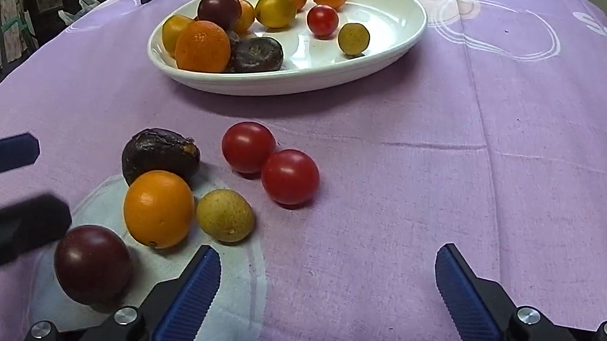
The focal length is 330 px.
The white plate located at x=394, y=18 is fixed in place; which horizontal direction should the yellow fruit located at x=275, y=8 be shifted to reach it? right
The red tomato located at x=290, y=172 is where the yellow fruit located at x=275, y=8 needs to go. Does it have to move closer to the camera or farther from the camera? closer
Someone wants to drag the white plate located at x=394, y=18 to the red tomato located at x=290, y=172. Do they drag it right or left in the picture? left
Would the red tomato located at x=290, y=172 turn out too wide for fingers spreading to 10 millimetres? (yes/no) yes
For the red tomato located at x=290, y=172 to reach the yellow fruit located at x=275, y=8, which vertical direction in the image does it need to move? up
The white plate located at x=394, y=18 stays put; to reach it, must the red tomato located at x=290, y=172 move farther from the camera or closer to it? farther
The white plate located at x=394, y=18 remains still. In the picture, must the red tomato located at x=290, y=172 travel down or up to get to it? up
